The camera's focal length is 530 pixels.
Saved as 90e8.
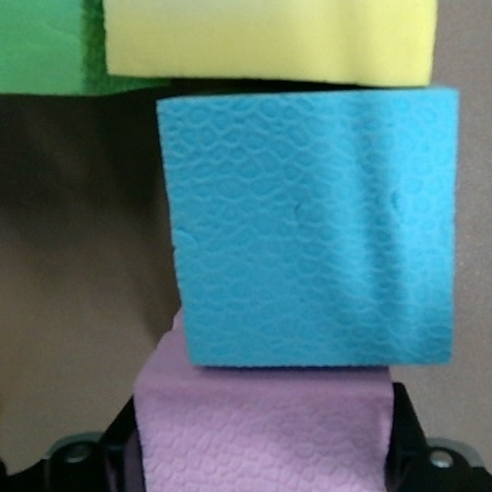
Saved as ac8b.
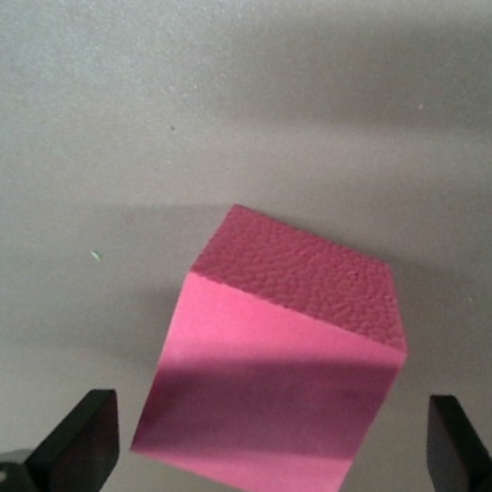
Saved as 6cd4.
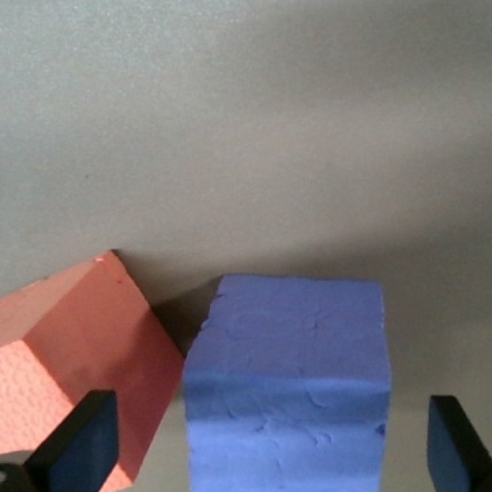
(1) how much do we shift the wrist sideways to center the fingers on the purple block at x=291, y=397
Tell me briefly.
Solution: Approximately 0.6cm to the right.
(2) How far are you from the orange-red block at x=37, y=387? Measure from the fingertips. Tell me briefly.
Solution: 7.0cm, roughly.
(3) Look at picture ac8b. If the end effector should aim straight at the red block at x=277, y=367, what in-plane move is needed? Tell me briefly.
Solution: Roughly 0.3cm to the right and 2.7cm up.
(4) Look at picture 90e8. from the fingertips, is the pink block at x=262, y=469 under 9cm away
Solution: Yes.
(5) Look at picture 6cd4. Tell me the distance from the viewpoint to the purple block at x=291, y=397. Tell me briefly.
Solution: Roughly 15.2cm from the viewpoint.
